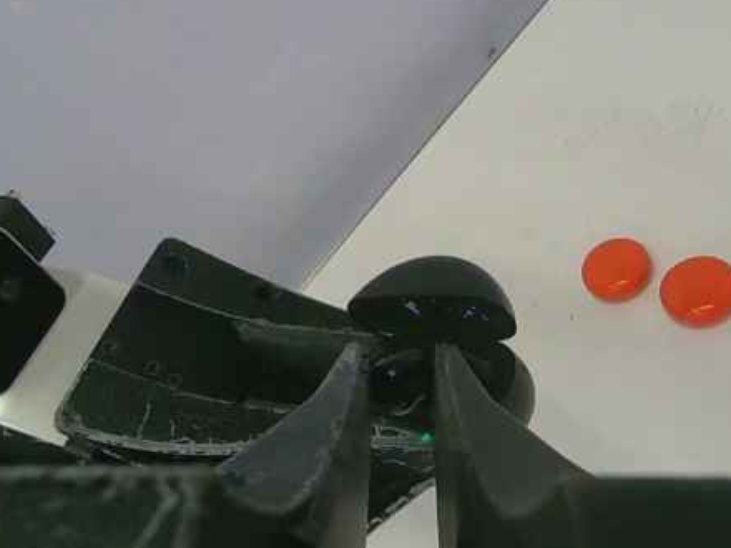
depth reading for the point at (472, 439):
91 mm
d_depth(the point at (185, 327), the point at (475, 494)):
154 mm
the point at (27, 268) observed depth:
213 mm
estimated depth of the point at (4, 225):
214 mm
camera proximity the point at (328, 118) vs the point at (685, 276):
The point at (685, 276)
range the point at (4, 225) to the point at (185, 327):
65 mm
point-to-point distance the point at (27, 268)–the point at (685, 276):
372 mm
